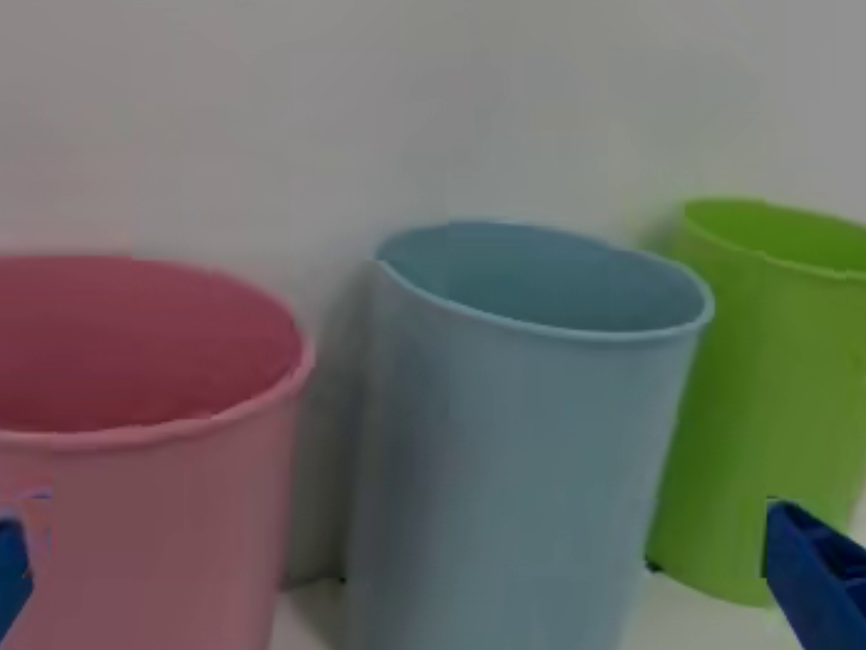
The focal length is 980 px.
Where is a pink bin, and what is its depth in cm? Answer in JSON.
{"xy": [60, 633], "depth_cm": 29.8}
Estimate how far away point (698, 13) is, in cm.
61.1
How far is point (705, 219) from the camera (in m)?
0.659
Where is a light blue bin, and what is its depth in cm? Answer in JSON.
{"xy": [512, 485], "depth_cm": 42.9}
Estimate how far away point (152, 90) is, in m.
0.427
